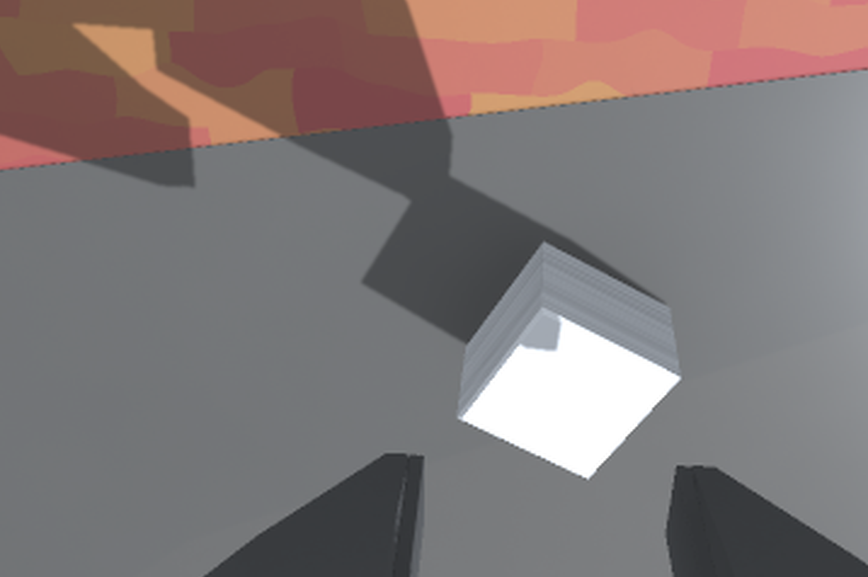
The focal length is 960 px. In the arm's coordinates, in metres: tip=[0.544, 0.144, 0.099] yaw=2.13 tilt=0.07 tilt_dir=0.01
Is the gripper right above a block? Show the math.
Block: at (568, 362)
Spot straight below the gripper: (548, 389)
Gap right in the picture ≈ 0.003 m
Gap up in the picture ≈ 0.006 m
Picture right, in the arm's axes = (cos(yaw), sin(yaw)) = (cos(2.13), sin(2.13)) = (-0.531, 0.848)
Picture up, in the arm's axes = (-sin(yaw), cos(yaw)) = (-0.848, -0.531)
Move = gap right × picture right + gap up × picture up = 0.003 × (-0.531, 0.848) + 0.006 × (-0.848, -0.531) = (-0.007, -0.001) m
Goal = tip + move = (0.544, 0.144) + (-0.007, -0.001) = (0.537, 0.143) m
Distance to move = √((-0.007)² + (-0.001)²) = 0.007 m
Lined up (within 0.02 m)? 0.007 < 0.02, so yes
